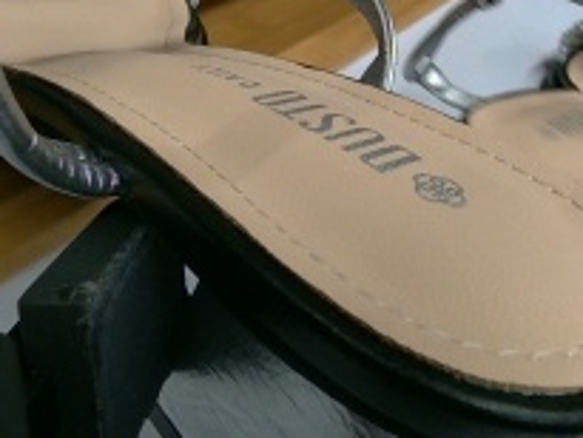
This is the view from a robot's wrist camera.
What's the distance to the tan insole @ (396,254) from the camera position? Give it in inches. No need to be exact. Leave out the unit.
=> 3
Is pixel (245,302) located more distant from the camera compared to pixel (467,78)?
=> No.
Tell me how far into the scene pixel (78,362) sits, measured from the camera. Give it in inches. No need to be exact. Leave out the unit.
=> 3
delta depth pixel (519,63) vs pixel (257,223)? Give it in inches. No need to be exact. Leave out the unit.
=> 10
